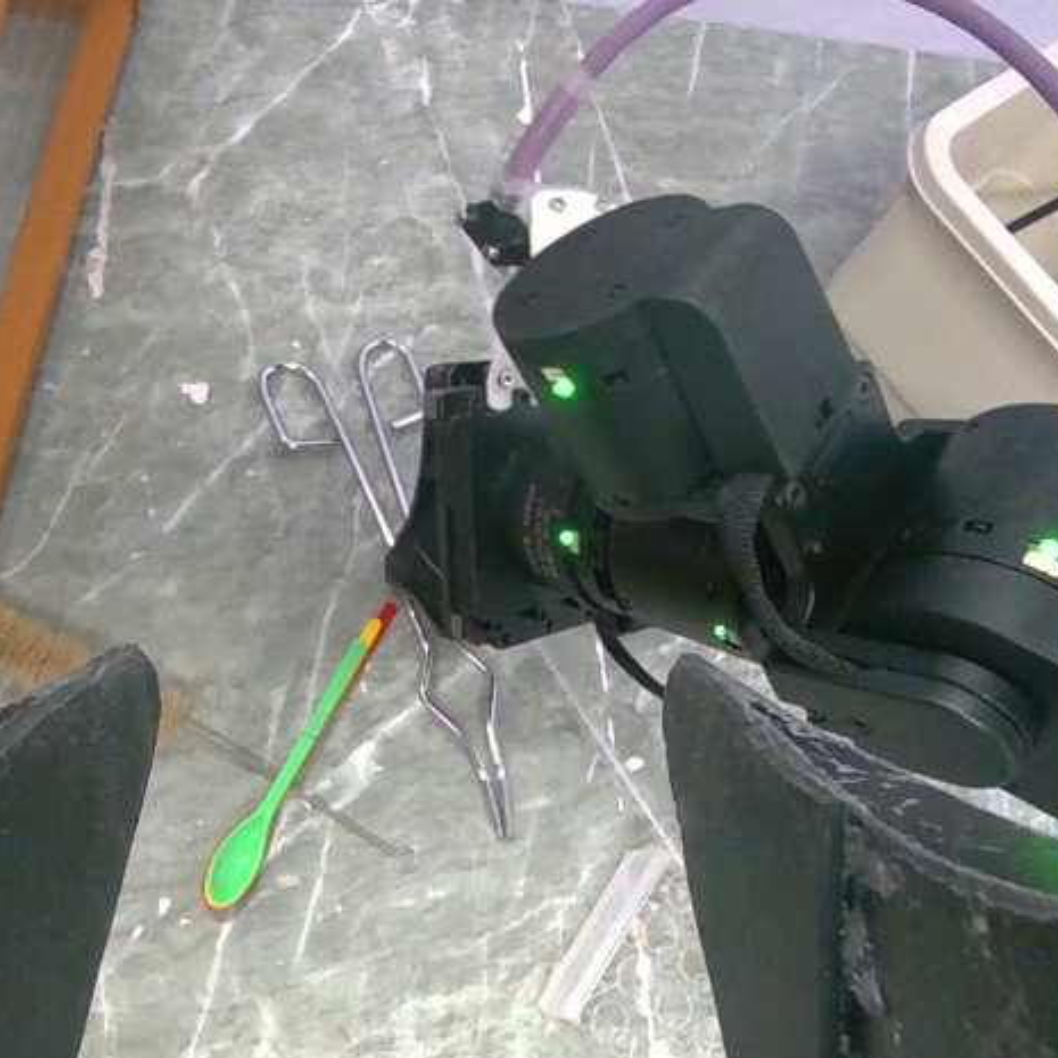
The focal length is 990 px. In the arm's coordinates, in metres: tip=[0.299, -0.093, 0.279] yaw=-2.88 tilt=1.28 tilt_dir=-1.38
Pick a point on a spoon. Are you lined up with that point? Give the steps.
Spoon: pixel (233, 870)
Going straight down, the gripper lands at: (278, 840)
Gap right in the image ≈ -0.017 m
Gap up in the image ≈ -0.013 m
Image right, in the arm's axes = (cos(yaw), sin(yaw)) = (cos(-2.88), sin(-2.88)) = (-0.966, -0.259)
Image up, in the arm's axes = (-sin(yaw), cos(yaw)) = (0.259, -0.966)
Move = gap right · image right + gap up · image up = -0.017 · (-0.966, -0.259) + (-0.013) · (0.259, -0.966) = (0.013, 0.017) m
Goal = tip + move = (0.299, -0.093) + (0.013, 0.017) = (0.312, -0.076) m
Distance to move = √(0.013² + 0.017²) = 0.021 m
Lined up (within 0.02 m)? 0.021 ≥ 0.02, so no
